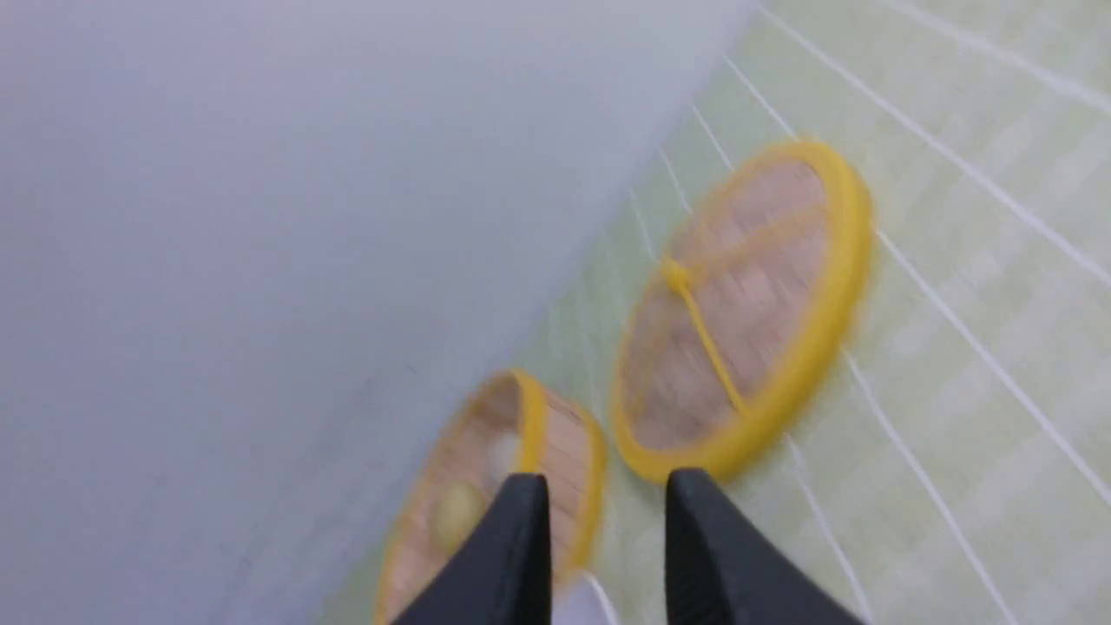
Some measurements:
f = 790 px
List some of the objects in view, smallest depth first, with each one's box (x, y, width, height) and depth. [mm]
- yellow round wall clock: [612, 141, 260, 343], 434 mm
- yellow round container: [375, 371, 230, 254], 537 mm

